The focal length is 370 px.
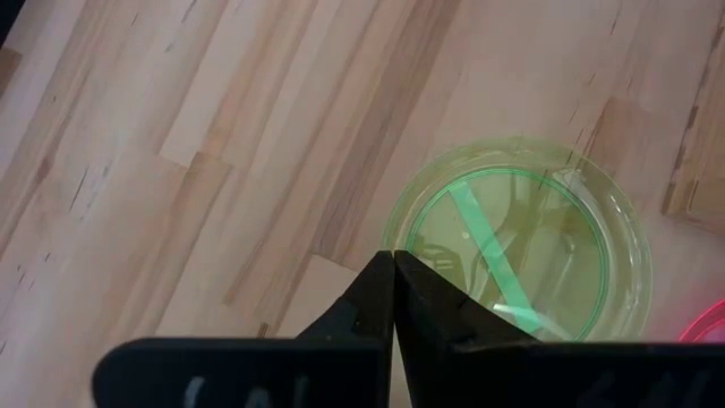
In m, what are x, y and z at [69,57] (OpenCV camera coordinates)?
(-0.200, -0.102, 0.246)

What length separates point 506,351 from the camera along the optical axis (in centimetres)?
4.2

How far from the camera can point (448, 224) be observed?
230 millimetres

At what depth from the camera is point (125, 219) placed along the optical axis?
0.773 feet

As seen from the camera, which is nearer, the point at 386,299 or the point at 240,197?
the point at 386,299

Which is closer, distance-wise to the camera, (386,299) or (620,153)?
(386,299)

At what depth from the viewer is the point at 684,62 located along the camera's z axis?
9.22 inches

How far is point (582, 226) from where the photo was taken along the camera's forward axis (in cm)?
22.8

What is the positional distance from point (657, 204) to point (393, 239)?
167mm

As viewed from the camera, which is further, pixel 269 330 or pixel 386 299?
pixel 269 330

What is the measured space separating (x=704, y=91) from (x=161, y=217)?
0.35 metres

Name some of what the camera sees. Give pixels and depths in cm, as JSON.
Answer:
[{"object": "green plate", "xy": [531, 245], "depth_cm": 22.7}]

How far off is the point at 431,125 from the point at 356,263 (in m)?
0.10

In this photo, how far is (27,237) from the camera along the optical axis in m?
0.24

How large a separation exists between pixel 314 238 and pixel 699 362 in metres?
0.21

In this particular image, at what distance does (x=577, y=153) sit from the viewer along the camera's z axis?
23.1cm

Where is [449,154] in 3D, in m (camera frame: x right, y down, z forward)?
(0.054, -0.034, 0.234)

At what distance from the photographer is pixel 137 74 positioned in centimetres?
24.4
